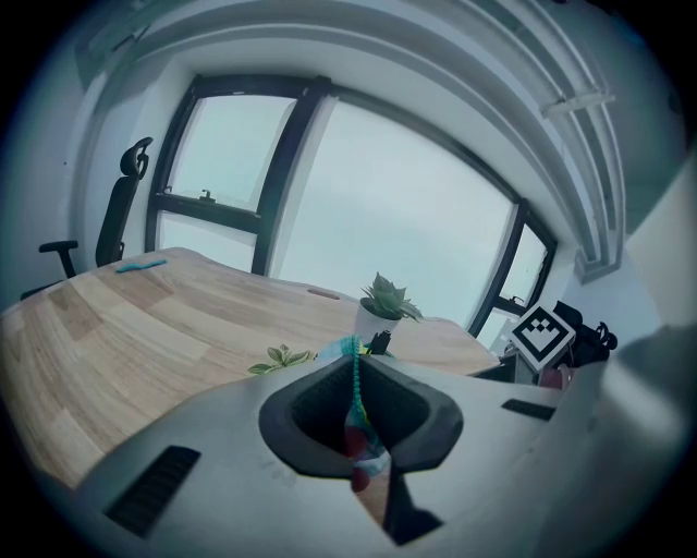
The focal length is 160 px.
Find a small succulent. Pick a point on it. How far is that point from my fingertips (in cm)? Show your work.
Where the fingertips would meet: at (363, 352), depth ~ 11.0 cm
Small succulent: at (386, 301), depth ~ 35.5 cm
Ahead = object depth - fingertip depth = 35.5 - 11.0 = 24.5 cm
Right of the fingertips ~ 6.7 cm
Down from the fingertips ~ 0.0 cm
Distance = sqrt(ahead**2 + right**2 + down**2) = sqrt(24.5**2 + 6.7**2 + 0.0**2) = 25.4 cm
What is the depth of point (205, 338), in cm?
23.0
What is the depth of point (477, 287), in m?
1.136
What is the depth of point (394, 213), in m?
0.908
